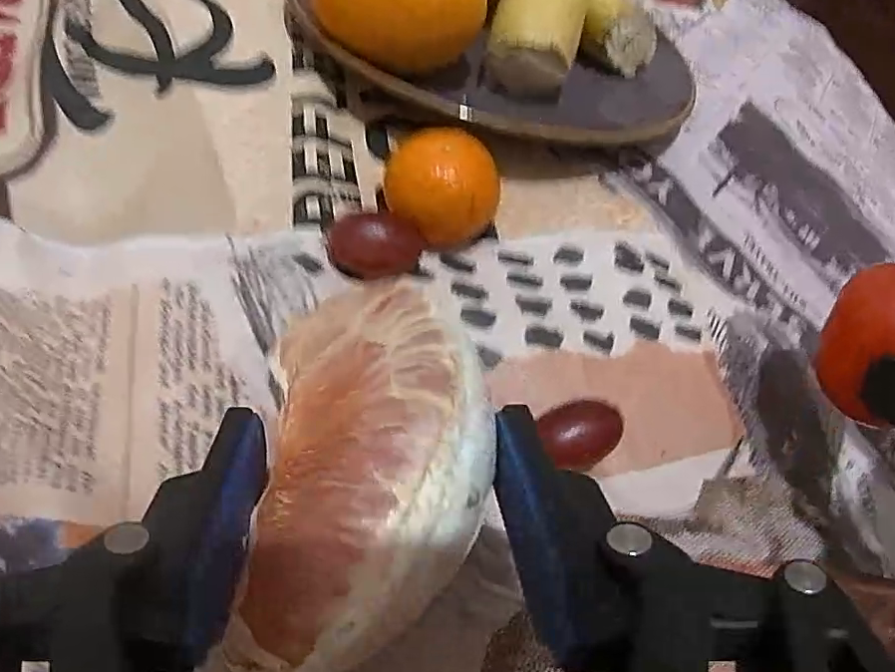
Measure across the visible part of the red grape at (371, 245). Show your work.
Actual size ≈ 2.9 cm
Edges: (327, 247), (425, 243)
Apparent size = √((425 − 327)² + (247 − 243)²) = 98 px
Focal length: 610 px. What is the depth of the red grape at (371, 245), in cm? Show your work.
Distance = focal length × actual size / apparent size = 610 × 2.9 / 98 = 18.1 cm
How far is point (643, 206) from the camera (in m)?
0.219
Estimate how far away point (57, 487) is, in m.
0.129
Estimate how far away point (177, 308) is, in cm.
17.2
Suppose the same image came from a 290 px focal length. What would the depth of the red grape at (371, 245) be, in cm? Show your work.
Distance = focal length × actual size / apparent size = 290 × 2.9 / 98 = 8.6 cm
